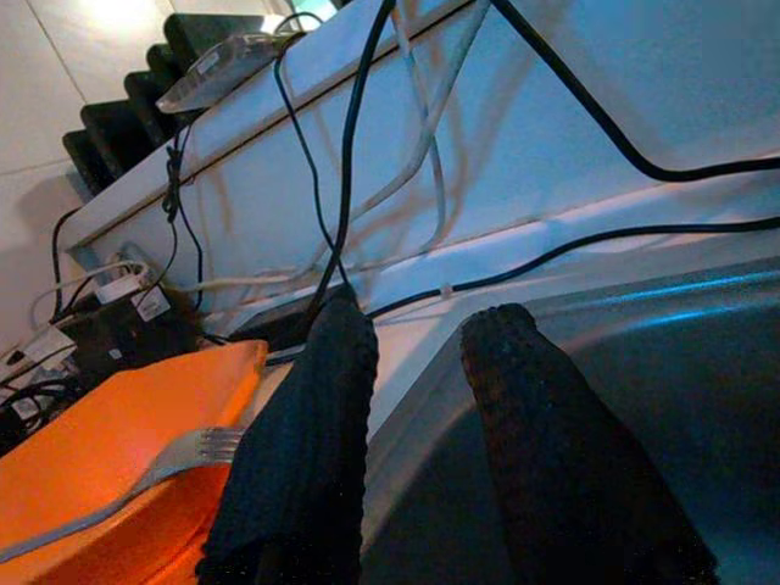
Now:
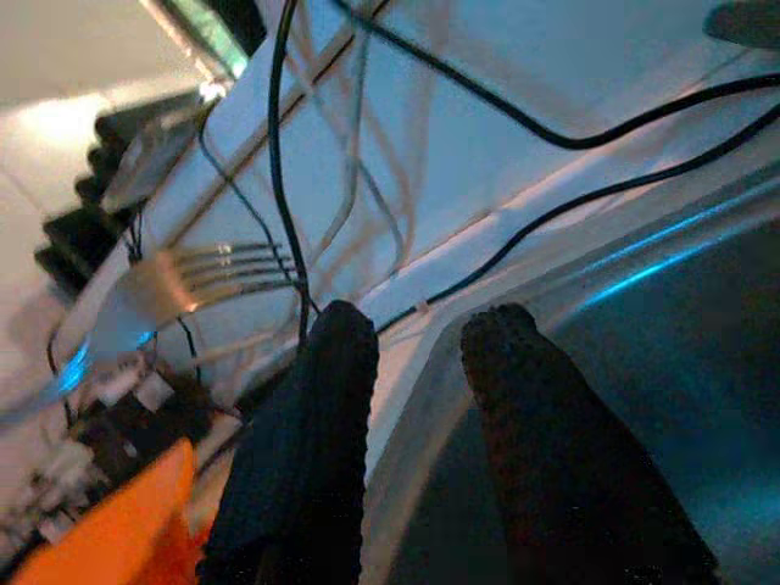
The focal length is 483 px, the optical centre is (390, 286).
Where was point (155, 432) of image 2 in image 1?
[142, 343]
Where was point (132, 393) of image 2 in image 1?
[129, 297]
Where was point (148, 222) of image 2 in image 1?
[194, 137]
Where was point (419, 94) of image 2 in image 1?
[508, 85]
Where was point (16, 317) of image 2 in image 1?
[30, 193]
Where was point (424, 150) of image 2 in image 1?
[494, 141]
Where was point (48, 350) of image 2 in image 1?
[53, 236]
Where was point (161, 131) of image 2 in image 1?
[242, 45]
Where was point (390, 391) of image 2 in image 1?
[398, 362]
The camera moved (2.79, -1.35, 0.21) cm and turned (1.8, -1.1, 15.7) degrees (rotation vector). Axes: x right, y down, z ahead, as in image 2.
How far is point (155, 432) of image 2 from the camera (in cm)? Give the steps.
In image 1: (142, 343)
Lens distortion: small
Without the rotation = (142, 343) rotated by (-1.8, 1.1, -15.7) degrees = (179, 421)
Disparity in x = 179 - 155 = 24 px
Pixels from centre = 179 - 390 = -211 px
Depth = (focal length × move right - pixels from centre × move ahead) / disparity = (483 × 2.79 - (-211) × 0.21) / 24 = (1347.57 - (-44.31)) / 24 = 1391.88 / 24 = 58.0 cm
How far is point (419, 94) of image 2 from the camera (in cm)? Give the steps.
In image 1: (508, 85)
Lens distortion: small
Without the rotation = (508, 85) rotated by (-1.8, 1.1, -15.7) degrees = (460, 76)
Disparity in x = 460 - 419 = 41 px
Pixels from centre = 460 - 390 = 70 px
Depth = (focal length × move right - pixels from centre × move ahead) / disparity = (483 × 2.79 - 70 × 0.21) / 41 = (1347.57 - 14.7) / 41 = 1332.87 / 41 = 32.5 cm
